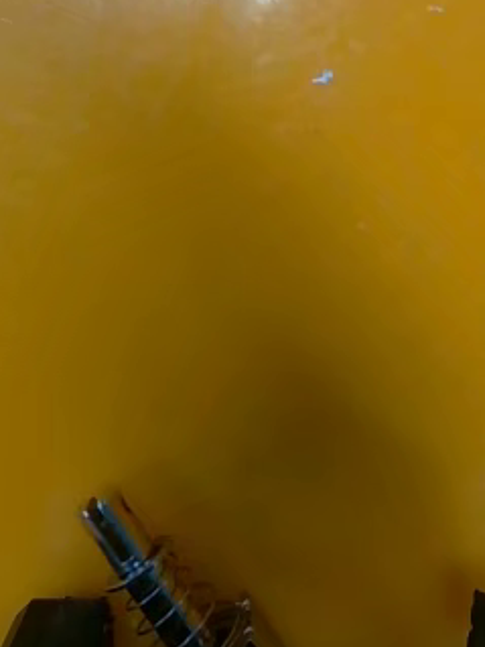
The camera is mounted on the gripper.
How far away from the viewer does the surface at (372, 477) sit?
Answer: That's 10.6 cm.
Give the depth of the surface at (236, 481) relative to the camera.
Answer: Approximately 10.4 cm.
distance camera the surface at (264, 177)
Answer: The depth is 9.5 cm.
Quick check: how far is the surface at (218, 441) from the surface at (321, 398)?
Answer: ~1.4 cm
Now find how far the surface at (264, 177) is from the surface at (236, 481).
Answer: I'd say 3.9 cm.
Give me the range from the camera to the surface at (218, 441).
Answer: It's 10.3 cm away.
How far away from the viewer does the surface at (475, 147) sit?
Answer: 9.6 cm from the camera.
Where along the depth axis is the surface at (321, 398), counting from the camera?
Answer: Around 10.2 cm.
